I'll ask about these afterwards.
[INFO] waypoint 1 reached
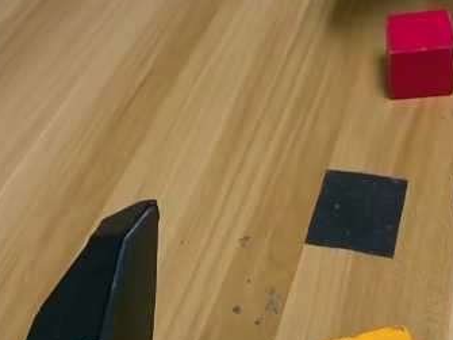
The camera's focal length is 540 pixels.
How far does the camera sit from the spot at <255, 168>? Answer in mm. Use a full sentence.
Along the camera's viewing axis, the spot at <255, 168> is 347 mm out.

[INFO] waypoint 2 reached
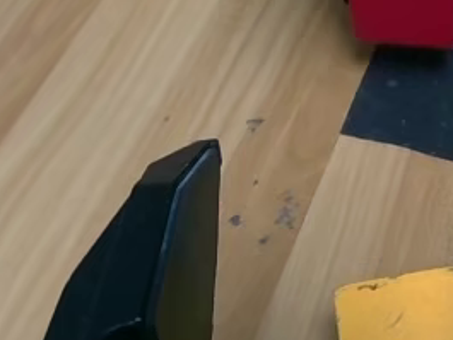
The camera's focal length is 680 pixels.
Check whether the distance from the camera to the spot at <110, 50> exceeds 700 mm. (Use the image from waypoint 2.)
No

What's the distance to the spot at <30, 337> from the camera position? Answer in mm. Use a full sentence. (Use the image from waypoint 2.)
From the lens, the spot at <30, 337> is about 255 mm away.

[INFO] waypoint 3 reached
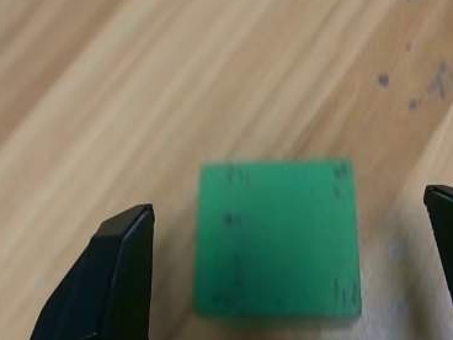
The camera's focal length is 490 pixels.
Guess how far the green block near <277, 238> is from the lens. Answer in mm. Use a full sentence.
In camera coordinates, the green block near <277, 238> has a depth of 122 mm.

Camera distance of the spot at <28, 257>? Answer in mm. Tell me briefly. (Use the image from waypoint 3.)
The spot at <28, 257> sits 172 mm from the camera.

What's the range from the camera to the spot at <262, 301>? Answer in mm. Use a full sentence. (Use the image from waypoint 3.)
The range from the camera to the spot at <262, 301> is 116 mm.

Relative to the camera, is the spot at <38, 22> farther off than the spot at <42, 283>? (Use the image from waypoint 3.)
Yes

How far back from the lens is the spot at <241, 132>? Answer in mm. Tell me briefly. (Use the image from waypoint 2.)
The depth of the spot at <241, 132> is 276 mm.

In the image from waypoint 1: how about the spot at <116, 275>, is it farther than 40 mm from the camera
Yes

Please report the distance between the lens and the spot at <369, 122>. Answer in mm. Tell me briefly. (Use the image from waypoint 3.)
The camera depth at the spot at <369, 122> is 172 mm.

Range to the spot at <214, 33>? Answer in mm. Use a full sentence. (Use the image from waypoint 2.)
The estimated depth of the spot at <214, 33> from the camera is 308 mm.

